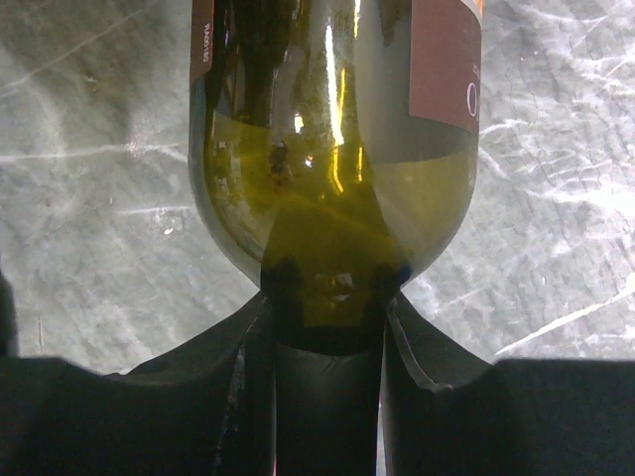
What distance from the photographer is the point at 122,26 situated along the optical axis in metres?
0.202

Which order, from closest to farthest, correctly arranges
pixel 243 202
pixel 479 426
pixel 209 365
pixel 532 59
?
pixel 479 426, pixel 209 365, pixel 243 202, pixel 532 59

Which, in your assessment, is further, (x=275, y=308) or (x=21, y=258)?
(x=21, y=258)

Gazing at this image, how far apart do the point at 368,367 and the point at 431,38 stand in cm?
7.7

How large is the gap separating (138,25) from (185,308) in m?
0.134

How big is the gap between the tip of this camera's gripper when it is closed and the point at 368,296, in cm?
4.9

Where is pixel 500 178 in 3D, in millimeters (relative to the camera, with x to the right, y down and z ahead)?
(93, -30, 211)

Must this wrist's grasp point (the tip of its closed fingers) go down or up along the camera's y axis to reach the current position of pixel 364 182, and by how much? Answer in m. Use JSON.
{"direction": "up", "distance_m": 0.029}

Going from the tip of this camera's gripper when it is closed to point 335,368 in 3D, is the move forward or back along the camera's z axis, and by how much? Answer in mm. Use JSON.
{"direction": "back", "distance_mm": 45}

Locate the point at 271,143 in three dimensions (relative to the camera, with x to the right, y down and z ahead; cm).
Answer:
(-1.0, -2.0, 9.2)

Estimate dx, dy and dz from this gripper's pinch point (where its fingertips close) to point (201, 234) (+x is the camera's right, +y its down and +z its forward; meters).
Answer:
(-0.061, -0.020, 0.063)

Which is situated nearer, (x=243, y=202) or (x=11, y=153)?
(x=243, y=202)

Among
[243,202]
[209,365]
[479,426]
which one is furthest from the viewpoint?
[243,202]

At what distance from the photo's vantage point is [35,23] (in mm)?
201

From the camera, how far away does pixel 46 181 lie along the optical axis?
209 mm

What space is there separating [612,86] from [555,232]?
0.262 feet

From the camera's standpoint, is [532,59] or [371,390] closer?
[371,390]

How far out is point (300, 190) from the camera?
93 millimetres

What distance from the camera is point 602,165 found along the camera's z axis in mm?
211

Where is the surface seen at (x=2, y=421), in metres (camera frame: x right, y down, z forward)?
(-0.024, 0.014, 0.035)

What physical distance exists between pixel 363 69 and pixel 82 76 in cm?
17.3

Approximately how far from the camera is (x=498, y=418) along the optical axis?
0.118ft

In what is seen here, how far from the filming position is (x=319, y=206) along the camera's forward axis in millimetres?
92

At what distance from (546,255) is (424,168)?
160mm

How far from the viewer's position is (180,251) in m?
0.213

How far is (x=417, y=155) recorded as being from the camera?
0.089 meters
